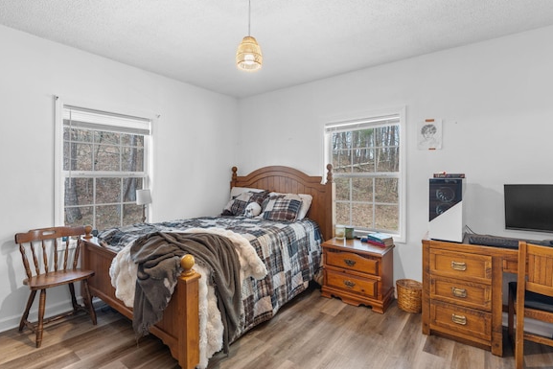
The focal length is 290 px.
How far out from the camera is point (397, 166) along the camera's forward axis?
3.21 m

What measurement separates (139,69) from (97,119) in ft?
2.52

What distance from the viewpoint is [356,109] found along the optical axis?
11.1 ft

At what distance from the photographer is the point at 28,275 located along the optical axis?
2.34 metres

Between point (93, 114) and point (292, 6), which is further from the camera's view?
point (93, 114)

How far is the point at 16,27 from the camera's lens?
7.88 feet

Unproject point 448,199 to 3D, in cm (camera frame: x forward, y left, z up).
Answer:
(233, -139, -12)

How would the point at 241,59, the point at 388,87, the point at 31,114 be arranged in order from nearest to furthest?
the point at 241,59 < the point at 31,114 < the point at 388,87

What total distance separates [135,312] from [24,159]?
183 centimetres

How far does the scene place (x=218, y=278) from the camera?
6.32 feet

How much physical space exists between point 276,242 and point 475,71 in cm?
246

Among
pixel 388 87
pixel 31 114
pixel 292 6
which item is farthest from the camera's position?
pixel 388 87

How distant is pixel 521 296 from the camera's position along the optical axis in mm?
1964

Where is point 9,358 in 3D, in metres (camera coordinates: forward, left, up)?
(2.03, 1.92, -1.25)

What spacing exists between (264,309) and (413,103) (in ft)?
8.32

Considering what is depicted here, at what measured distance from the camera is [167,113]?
3.57 meters

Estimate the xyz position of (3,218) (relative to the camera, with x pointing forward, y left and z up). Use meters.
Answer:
(2.41, 2.33, -0.29)

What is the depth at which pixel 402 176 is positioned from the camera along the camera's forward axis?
3094mm

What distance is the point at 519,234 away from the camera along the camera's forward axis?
2.47m

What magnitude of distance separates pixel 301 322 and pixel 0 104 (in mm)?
3198

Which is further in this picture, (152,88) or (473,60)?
(152,88)

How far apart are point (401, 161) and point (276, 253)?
167 cm

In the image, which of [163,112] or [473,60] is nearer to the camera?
[473,60]
